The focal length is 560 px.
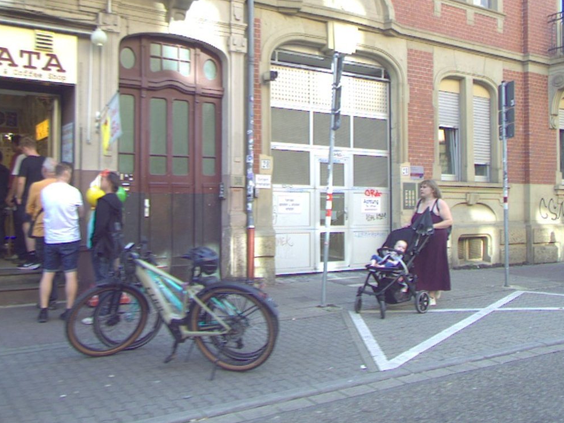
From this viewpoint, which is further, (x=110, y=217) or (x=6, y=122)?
(x=6, y=122)

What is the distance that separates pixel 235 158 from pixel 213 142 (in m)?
0.41

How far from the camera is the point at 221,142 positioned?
28.5 ft

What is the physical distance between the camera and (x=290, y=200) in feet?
32.0

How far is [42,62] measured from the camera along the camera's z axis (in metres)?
6.97

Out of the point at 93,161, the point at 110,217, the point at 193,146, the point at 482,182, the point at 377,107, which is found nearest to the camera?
the point at 110,217

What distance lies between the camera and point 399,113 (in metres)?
11.0

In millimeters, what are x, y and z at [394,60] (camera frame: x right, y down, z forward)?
(2106, -2772, 10972)

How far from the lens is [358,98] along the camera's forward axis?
1071 cm

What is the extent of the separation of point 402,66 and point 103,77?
19.5 feet

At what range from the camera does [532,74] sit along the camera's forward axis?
13.4m

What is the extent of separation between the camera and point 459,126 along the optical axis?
12.2m

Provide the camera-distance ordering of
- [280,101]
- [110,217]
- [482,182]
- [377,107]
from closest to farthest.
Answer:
[110,217], [280,101], [377,107], [482,182]

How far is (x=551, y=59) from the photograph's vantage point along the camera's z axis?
44.1ft

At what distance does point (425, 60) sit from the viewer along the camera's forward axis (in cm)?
1142

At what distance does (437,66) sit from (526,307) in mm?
5544

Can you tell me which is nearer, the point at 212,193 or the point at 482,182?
the point at 212,193

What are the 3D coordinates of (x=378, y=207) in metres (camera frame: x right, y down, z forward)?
(1.81, -0.08, 11.08)

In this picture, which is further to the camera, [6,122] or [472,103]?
[472,103]

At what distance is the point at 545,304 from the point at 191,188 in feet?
16.7

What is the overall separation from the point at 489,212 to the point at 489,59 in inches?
125

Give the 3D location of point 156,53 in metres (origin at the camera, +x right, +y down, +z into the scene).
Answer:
(-1.90, -2.28, 8.22)

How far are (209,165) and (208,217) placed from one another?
88 centimetres
